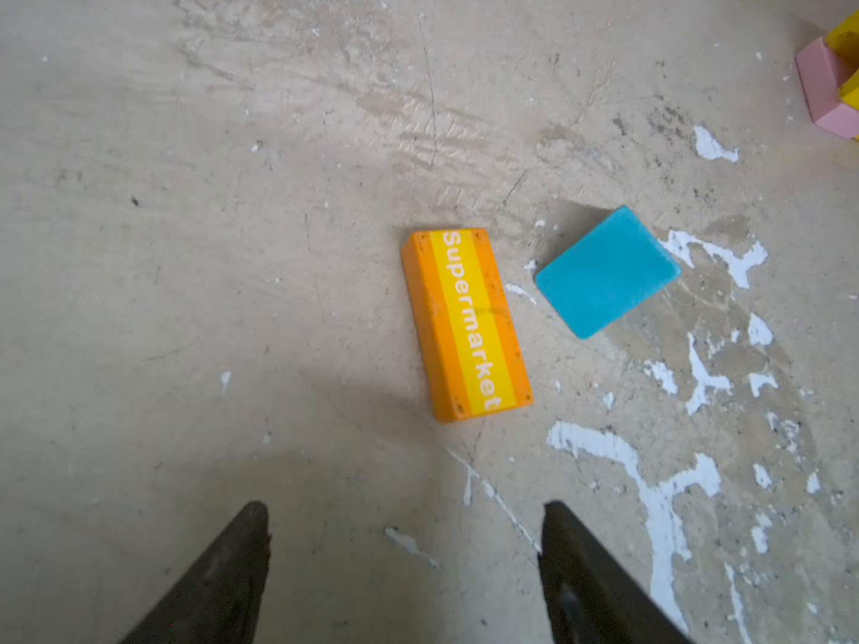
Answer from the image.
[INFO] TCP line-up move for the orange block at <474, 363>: 2.2 centimeters right; 1.5 centimeters up
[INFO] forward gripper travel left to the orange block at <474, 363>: 4.1 centimeters
